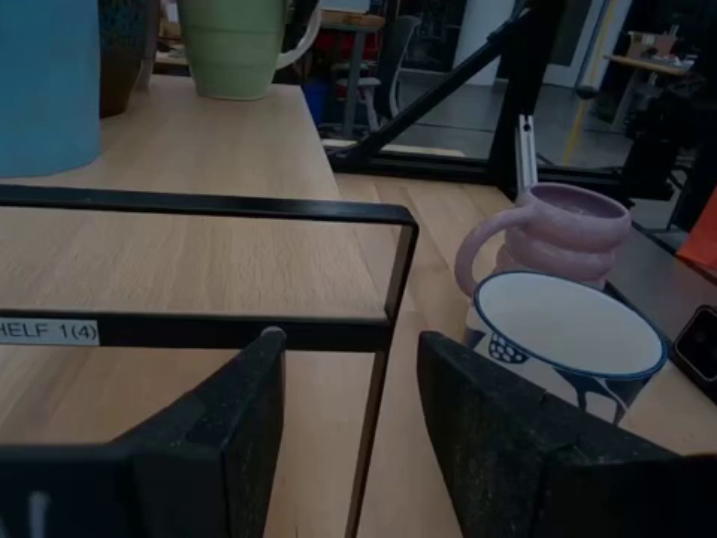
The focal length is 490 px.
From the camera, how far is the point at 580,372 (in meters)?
0.204

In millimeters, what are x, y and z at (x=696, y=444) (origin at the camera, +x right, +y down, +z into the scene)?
(224, 117, 340)

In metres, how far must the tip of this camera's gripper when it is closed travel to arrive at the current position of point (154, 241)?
0.094

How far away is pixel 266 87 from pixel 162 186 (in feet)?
0.759

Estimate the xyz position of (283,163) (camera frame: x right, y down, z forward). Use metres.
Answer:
(-0.042, -0.058, 0.265)

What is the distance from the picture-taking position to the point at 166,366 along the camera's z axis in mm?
316

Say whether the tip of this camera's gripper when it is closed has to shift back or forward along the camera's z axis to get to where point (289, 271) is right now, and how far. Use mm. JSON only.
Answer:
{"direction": "forward", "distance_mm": 53}

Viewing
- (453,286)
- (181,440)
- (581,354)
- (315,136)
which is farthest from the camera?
(453,286)

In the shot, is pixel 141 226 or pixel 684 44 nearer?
pixel 141 226

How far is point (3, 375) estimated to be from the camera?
0.940 feet

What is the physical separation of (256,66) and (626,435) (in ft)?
1.258

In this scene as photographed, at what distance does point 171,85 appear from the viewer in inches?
16.06

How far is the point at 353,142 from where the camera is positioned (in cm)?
76.7

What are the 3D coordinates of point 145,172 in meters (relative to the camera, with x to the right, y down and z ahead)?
(-0.101, -0.046, 0.220)

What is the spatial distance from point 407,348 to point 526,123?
0.467 meters

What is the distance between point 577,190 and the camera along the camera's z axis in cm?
42.7

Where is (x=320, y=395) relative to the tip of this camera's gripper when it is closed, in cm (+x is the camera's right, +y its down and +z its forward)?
(-2.6, 6.4, 21.0)

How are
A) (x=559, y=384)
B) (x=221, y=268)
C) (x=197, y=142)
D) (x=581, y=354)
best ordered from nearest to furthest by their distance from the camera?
(x=221, y=268), (x=559, y=384), (x=581, y=354), (x=197, y=142)

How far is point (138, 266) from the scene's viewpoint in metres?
0.149

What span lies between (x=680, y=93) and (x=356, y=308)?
796 millimetres

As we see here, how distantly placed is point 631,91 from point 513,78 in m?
3.876

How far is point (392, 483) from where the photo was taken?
10.64 inches

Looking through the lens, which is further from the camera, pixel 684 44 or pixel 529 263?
pixel 684 44

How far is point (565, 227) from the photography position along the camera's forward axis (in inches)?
14.85

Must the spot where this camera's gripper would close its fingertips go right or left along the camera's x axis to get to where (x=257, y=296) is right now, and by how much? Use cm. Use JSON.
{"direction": "left", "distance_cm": 3.1}

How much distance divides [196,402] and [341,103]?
9.829 ft

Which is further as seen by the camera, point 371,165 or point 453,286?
point 371,165
